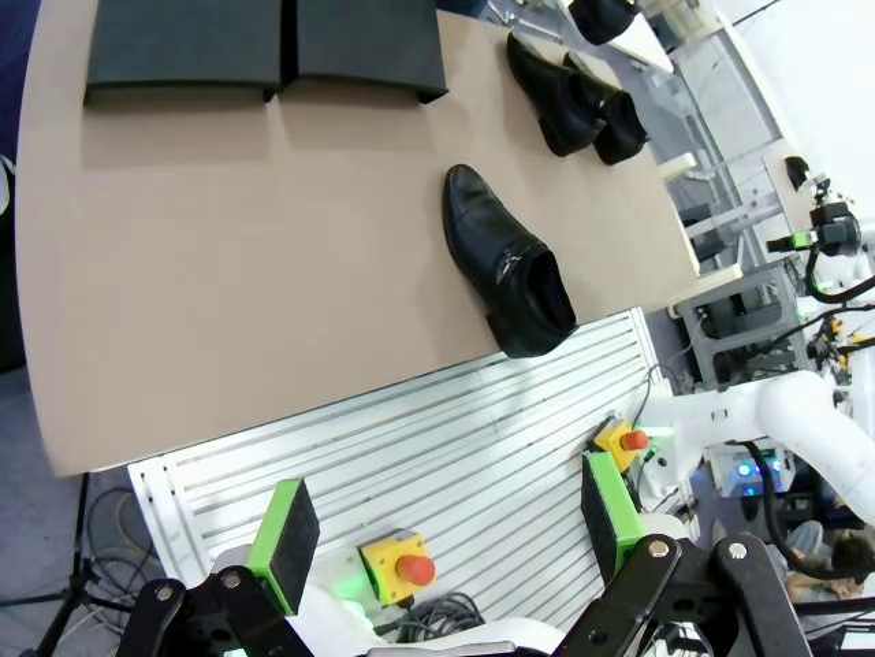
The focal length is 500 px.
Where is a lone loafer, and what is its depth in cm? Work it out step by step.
Pixel: (509, 260)
Edges: (466, 277), (538, 239)
Size in the image = sqrt((538 - 466)**2 + (277 - 239)**2) = 81 px
Physical size ~ 10.2 cm
Distance = focal length * physical size / size in the image = 500 * 10.2 / 81 = 63.0 cm
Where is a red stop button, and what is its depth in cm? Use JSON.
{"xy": [410, 568], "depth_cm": 55.3}
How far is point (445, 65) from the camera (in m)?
0.71
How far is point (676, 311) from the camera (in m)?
2.63
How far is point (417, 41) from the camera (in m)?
0.58
